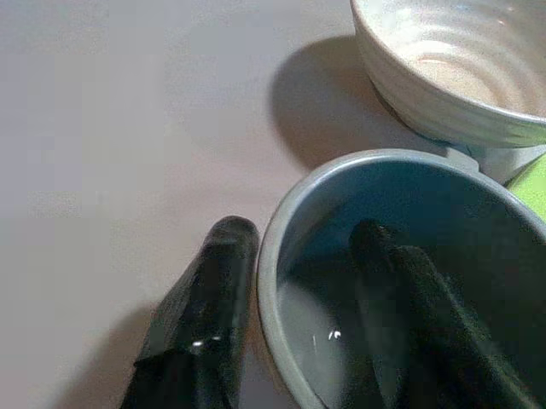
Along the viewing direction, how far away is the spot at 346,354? 12.5 cm
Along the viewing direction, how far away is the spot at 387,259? 7.5 cm
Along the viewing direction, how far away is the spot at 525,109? 20.9 cm
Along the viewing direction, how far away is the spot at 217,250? 7.8 cm
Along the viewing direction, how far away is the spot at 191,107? 20.2 cm
